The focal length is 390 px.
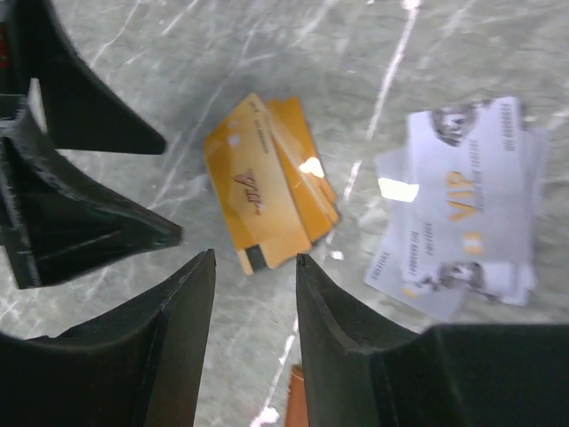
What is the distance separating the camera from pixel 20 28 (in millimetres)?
190

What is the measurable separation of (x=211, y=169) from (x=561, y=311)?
230 millimetres

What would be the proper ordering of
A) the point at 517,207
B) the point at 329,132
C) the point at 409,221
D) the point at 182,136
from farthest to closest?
the point at 182,136
the point at 329,132
the point at 409,221
the point at 517,207

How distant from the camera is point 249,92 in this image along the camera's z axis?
0.28 metres

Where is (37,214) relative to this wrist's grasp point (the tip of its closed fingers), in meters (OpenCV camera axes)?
(-0.102, -0.017, 0.024)

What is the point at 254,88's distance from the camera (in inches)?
10.94

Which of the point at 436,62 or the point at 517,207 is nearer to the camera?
the point at 517,207

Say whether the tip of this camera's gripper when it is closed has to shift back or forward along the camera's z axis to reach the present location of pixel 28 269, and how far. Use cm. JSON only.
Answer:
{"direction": "forward", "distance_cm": 2.9}

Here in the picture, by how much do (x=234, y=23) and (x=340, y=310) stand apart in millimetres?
260

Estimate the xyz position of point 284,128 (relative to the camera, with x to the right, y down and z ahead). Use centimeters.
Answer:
(-0.1, -5.8, 26.3)

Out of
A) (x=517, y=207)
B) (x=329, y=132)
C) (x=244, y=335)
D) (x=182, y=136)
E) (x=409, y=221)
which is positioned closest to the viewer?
(x=517, y=207)

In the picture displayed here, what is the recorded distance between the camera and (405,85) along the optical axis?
0.771 feet

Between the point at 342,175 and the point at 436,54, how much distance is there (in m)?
0.09

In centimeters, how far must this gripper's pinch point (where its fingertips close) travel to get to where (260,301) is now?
13.5

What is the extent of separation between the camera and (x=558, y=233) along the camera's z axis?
0.20m

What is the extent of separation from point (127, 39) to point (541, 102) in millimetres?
315

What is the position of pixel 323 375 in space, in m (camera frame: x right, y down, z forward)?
(0.007, 0.030, 0.072)

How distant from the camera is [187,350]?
0.326ft

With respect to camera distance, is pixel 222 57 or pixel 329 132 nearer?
pixel 329 132

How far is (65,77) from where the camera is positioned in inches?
8.73

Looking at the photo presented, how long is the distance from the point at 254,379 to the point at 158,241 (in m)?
0.13

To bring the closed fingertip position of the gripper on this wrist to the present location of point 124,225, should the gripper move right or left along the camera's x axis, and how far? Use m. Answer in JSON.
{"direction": "left", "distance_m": 0.072}

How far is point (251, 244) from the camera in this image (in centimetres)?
27.3

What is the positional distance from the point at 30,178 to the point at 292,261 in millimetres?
164

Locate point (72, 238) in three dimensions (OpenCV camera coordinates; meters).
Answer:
(-0.108, 0.013, 0.190)

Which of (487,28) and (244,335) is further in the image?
(244,335)

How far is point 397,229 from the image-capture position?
0.23 metres
